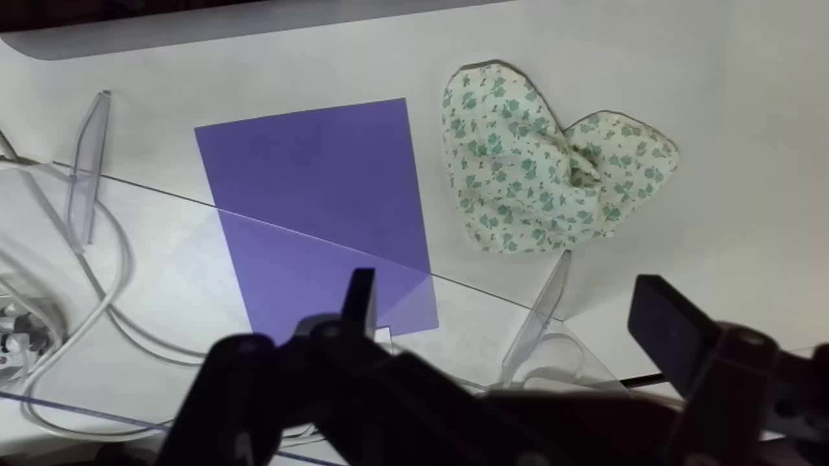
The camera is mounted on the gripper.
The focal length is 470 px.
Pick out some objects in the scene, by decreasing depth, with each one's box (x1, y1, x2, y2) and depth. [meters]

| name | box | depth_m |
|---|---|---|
| floral cloth | [442, 63, 679, 252] | 0.610 |
| purple paper sheet | [196, 99, 438, 340] | 0.608 |

